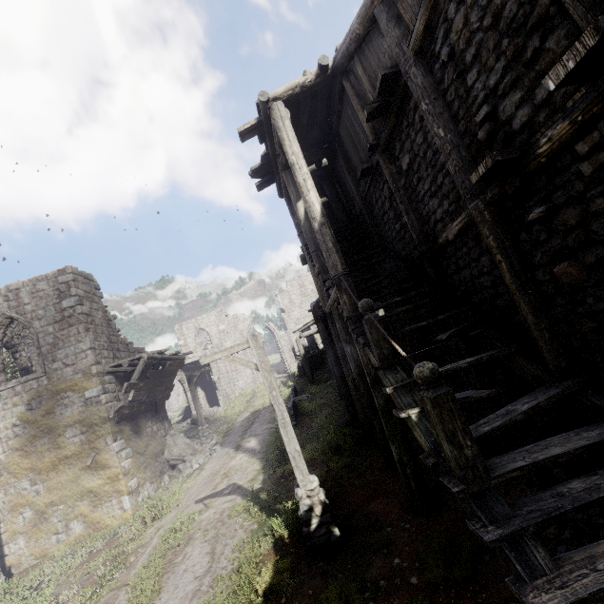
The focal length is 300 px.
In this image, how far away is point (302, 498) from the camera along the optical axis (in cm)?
656

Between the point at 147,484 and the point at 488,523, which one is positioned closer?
the point at 488,523

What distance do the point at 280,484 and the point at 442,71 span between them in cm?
1166

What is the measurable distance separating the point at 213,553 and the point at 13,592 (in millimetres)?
7941

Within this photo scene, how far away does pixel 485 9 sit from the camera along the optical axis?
11.8 ft

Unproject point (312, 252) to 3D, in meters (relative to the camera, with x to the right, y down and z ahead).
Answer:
(0.34, -1.58, 9.71)

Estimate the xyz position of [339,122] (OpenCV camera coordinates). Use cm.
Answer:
(119, -575, 972)

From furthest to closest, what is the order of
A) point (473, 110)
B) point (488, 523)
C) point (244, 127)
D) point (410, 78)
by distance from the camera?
point (244, 127) > point (410, 78) > point (473, 110) > point (488, 523)

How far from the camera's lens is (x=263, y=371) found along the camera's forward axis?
715cm

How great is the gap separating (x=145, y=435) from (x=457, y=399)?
51.6ft

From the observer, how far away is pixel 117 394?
561 inches

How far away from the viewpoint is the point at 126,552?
31.7 feet

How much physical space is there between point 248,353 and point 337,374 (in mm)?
24848

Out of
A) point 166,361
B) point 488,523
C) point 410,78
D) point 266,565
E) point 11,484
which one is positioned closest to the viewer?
point 488,523

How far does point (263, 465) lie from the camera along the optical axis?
12.4 metres

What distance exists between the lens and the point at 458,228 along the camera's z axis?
5355 millimetres

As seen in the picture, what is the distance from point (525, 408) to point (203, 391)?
35.8 meters

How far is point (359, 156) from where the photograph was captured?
361 inches

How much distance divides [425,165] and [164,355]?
1482cm

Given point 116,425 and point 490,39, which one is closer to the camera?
point 490,39

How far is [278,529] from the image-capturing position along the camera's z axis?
23.8 feet

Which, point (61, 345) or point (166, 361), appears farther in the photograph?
point (166, 361)

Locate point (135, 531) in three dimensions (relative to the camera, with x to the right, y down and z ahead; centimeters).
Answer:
(-588, 811, 1080)
